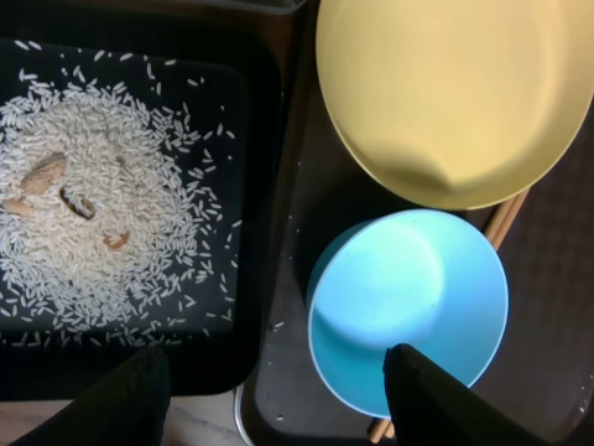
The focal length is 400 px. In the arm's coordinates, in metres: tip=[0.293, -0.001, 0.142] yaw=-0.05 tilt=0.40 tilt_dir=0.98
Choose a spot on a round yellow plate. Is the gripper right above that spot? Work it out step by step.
Round yellow plate: pixel (457, 76)
Spot straight below the gripper: (219, 250)
Offset right in the image ≈ 0.149 m
Offset up in the image ≈ 0.110 m
Image right, in the arm's axes = (cos(yaw), sin(yaw)) = (cos(-0.05), sin(-0.05)) = (0.999, -0.050)
Image up, in the arm's axes = (-sin(yaw), cos(yaw)) = (0.050, 0.999)
Move = offset right * image right + offset up * image up = 0.149 * (0.999, -0.050) + 0.110 * (0.050, 0.999) = (0.154, 0.102) m
Goal = tip + move = (0.293, -0.001) + (0.154, 0.102) = (0.447, 0.101) m
Length of the move = sqrt(0.154^2 + 0.102^2) = 0.185 m
Lined up (within 0.02 m)? 0.185 >= 0.02, so no
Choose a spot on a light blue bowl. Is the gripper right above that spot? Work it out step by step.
Light blue bowl: pixel (410, 284)
Spot straight below the gripper: (219, 250)
Offset right in the image ≈ 0.126 m
Offset up in the image ≈ -0.026 m
Image right, in the arm's axes = (cos(yaw), sin(yaw)) = (cos(-0.05), sin(-0.05)) = (0.999, -0.050)
Image up, in the arm's axes = (-sin(yaw), cos(yaw)) = (0.050, 0.999)
Move = offset right * image right + offset up * image up = 0.126 * (0.999, -0.050) + (-0.026) * (0.050, 0.999) = (0.125, -0.032) m
Goal = tip + move = (0.293, -0.001) + (0.125, -0.032) = (0.418, -0.033) m
Length of the move = sqrt(0.125^2 + (-0.032)^2) = 0.129 m
Lined up (within 0.02 m)? 0.129 >= 0.02, so no
